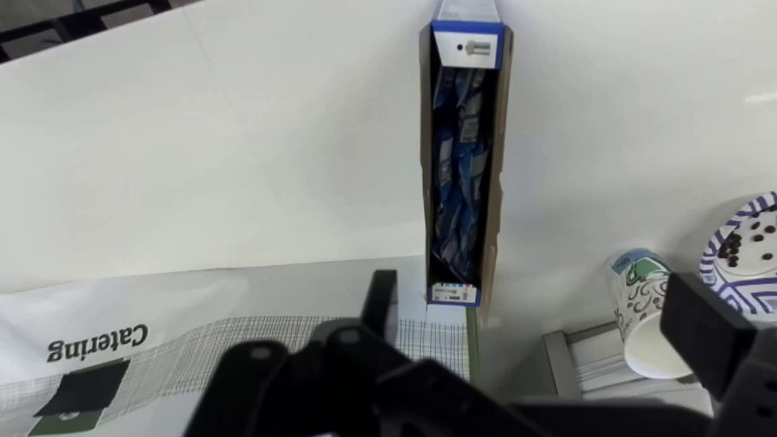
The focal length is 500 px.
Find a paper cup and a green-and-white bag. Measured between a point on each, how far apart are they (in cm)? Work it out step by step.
Paper cup: pixel (638, 284), depth ≈ 46.2 cm
Green-and-white bag: pixel (183, 338), depth ≈ 46.5 cm
Offset across the image ≈ 42.9 cm
Depth offset = 46.5 - 46.2 = 0.3 cm
Straight-line distance = √(offset across the image² + depth offset²) = √(42.9² + 0.3²) = 42.9 cm
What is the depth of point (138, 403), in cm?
44.3
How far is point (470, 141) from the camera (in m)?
0.34
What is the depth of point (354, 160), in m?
0.46
